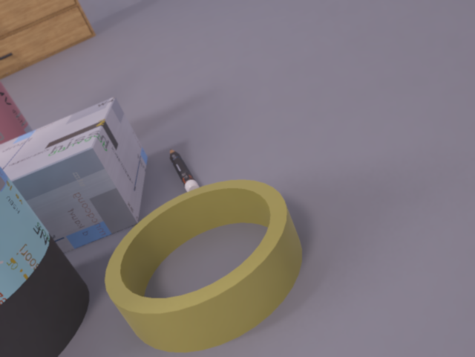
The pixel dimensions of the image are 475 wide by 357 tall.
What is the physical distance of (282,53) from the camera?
1.673ft

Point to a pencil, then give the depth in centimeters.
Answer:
(182, 171), 31.0 centimeters

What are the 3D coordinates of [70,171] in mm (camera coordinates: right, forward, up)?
(-101, 263, 4)

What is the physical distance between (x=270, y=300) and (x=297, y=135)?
158mm

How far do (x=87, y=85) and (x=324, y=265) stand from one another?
2.417 ft

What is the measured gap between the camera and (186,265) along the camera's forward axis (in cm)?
22.8

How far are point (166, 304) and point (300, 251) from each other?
6.6cm

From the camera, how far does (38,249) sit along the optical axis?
205mm

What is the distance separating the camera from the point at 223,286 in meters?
0.167

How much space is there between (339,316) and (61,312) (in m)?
0.132

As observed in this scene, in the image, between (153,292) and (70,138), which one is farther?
(70,138)

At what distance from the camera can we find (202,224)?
24.6 centimetres

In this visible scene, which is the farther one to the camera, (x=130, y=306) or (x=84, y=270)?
(x=84, y=270)

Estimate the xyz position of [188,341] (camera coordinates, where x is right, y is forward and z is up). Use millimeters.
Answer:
(-20, 174, -65)

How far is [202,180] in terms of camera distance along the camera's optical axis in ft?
1.003

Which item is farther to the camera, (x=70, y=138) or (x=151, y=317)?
(x=70, y=138)

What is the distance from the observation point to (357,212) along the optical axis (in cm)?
21.4

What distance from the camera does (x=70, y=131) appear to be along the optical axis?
1.016ft
